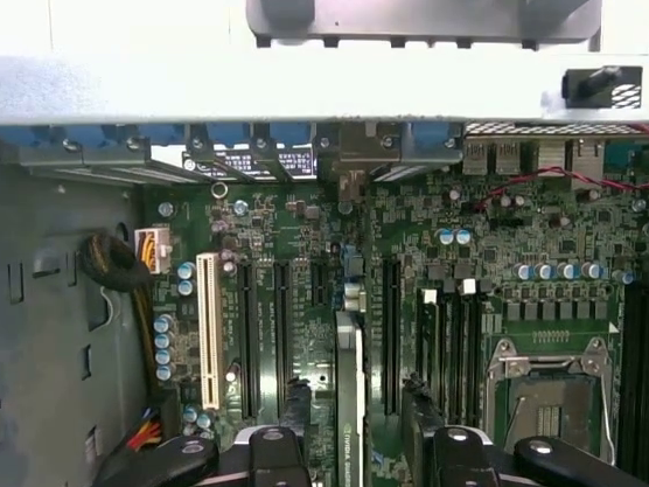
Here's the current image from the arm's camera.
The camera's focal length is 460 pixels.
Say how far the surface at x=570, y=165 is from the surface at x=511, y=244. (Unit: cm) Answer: 5.3 cm
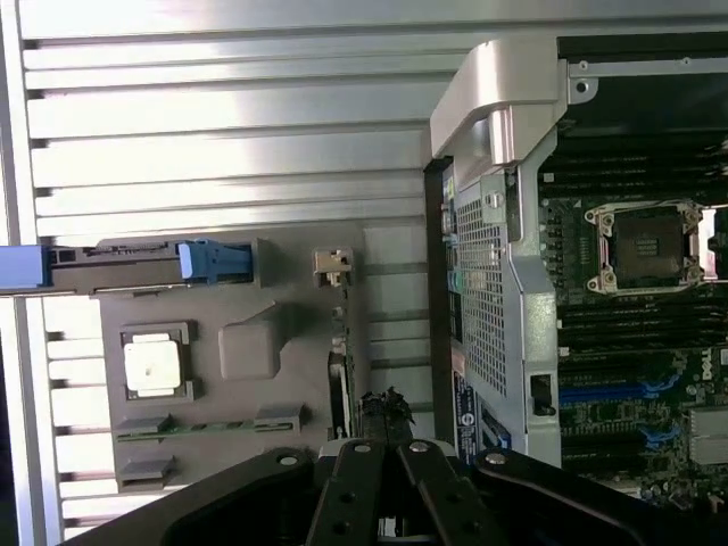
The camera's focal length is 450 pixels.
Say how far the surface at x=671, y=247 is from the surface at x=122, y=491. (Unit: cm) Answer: 47.8 cm
